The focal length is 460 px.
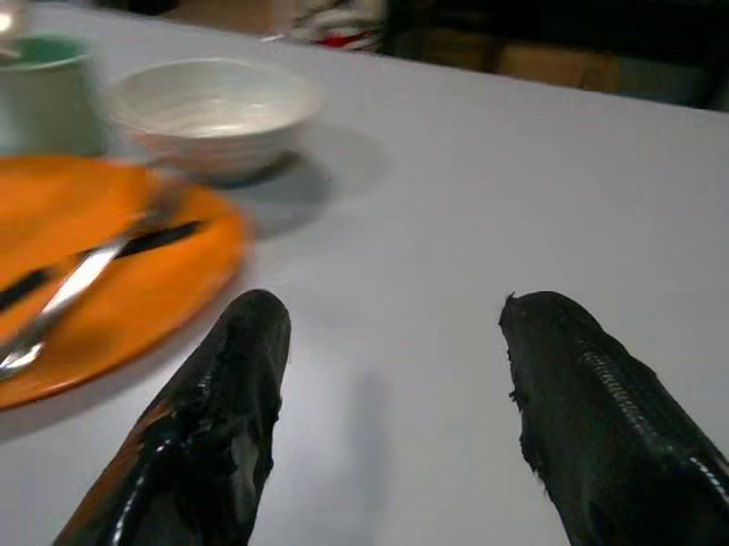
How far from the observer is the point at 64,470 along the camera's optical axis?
0.193m

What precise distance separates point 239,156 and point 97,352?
0.160 metres

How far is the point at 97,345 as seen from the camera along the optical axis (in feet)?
0.767

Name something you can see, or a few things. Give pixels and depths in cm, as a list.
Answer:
- white bowl (211,114): 40.8 cm
- fork (68,298): 25.5 cm

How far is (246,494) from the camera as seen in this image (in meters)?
0.071

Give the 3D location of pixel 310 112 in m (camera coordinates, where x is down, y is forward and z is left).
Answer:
(-0.119, 0.346, 0.040)

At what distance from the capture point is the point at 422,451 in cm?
21.0

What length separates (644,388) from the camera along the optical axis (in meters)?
0.064

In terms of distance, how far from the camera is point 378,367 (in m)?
0.243

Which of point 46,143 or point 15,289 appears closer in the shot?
point 15,289

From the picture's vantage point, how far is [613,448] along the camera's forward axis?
0.062 m

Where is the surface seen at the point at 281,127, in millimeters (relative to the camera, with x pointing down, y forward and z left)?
(-101, 325, 58)

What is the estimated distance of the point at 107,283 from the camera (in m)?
0.270

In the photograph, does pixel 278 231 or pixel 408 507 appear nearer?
pixel 408 507

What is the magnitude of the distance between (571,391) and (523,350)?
0.020 m

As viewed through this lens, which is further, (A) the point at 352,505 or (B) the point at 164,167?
(B) the point at 164,167

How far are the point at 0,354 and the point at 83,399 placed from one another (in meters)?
0.051

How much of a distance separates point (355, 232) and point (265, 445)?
0.256 meters
